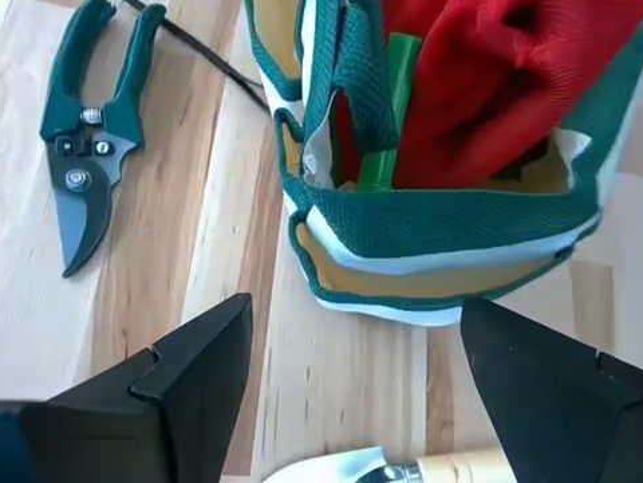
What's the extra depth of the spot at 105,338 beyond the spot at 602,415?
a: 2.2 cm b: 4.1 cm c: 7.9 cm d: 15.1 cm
d
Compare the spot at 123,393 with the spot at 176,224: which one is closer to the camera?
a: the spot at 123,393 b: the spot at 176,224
a
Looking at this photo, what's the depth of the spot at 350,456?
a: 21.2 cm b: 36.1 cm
a
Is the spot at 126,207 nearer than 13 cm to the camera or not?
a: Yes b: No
b
